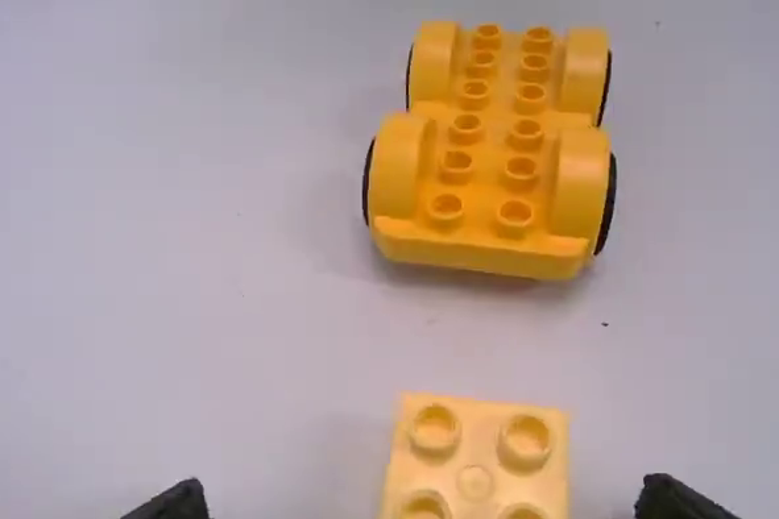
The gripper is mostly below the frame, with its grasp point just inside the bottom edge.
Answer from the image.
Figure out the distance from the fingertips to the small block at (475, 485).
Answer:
~13 millimeters.
